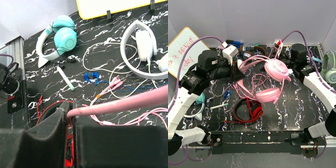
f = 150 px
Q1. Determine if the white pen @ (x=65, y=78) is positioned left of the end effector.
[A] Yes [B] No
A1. [A] Yes

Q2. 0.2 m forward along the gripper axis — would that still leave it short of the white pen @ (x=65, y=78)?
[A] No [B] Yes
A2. [B] Yes

